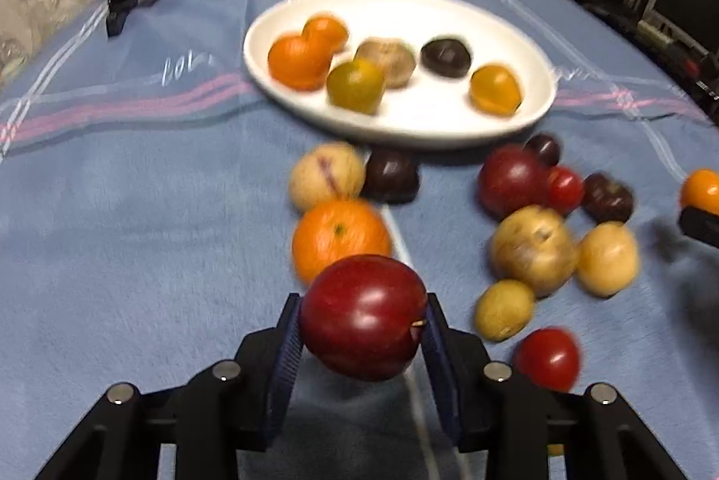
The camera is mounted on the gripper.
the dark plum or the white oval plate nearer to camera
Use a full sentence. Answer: Of the dark plum and the white oval plate, the shallower in depth is the dark plum.
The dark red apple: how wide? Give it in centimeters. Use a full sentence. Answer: The dark red apple is roughly 3.6 cm across.
